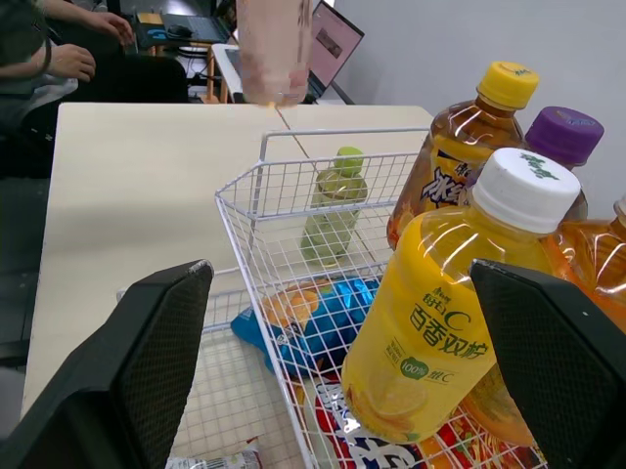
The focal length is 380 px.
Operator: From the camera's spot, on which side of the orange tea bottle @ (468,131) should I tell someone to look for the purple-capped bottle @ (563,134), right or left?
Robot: right
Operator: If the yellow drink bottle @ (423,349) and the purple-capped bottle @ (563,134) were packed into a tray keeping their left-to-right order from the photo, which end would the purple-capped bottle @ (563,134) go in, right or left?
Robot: right
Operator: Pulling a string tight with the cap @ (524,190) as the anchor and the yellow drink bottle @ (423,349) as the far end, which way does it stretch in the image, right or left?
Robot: left
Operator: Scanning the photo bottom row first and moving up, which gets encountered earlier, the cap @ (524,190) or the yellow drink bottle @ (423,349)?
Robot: the yellow drink bottle
